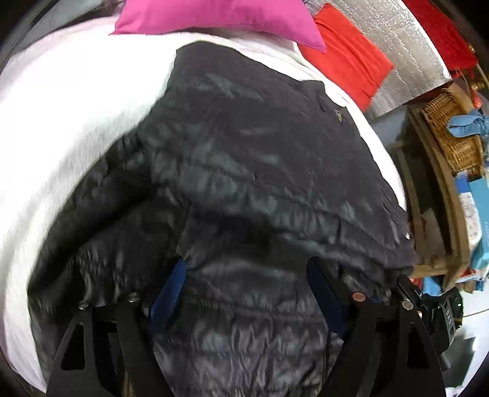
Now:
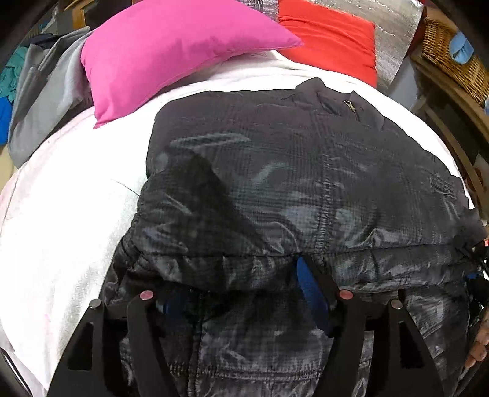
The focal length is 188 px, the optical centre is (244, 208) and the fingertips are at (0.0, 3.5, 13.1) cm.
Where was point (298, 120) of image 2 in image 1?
[301, 105]
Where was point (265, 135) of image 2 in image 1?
[275, 103]
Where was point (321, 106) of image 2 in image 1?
[317, 105]
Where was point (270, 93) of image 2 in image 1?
[280, 75]
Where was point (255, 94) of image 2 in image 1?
[269, 70]
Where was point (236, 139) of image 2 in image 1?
[251, 94]
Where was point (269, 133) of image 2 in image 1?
[277, 103]
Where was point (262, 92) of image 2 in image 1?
[274, 71]
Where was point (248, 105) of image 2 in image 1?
[264, 75]
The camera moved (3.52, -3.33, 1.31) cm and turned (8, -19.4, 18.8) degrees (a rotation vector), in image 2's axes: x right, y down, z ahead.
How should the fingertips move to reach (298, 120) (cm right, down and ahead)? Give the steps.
Match in image 1: (301, 105)
Lens distortion: too large to triangulate
Depth by eye ≈ 15.4 cm
Right of the camera ≈ 5.0 cm
Down from the camera ≈ -8.1 cm
Offset = (right, down, depth) - fingertips = (5.0, -8.1, 15.4) - (0.0, 3.5, 13.1) = (5.0, -11.6, 2.3) cm
Between the fingers? no
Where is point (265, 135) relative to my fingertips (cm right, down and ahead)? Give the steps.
Match in image 1: (275, 103)
Lens distortion: large, but it has little effect on this depth
With the camera's turn undone = (275, 103) rotated by (-8, 19.4, -18.8) degrees = (307, 113)
Shift in x = 307 - 265 = 42 px
Pixels from centre = 307 - 244 = 63 px
Depth = (focal length × move right - pixels from centre × move ahead) / shift = (188 × 3.52 - 63 × 1.31) / 42 = (661.76 - 82.53) / 42 = 579.23 / 42 = 13.8 cm
Right of the camera ≈ 1.7 cm
Down from the camera ≈ -5.7 cm
Offset = (right, down, depth) - fingertips = (1.7, -5.7, 13.8) - (0.0, 3.5, 13.1) = (1.7, -9.2, 0.7) cm
Between the fingers? no
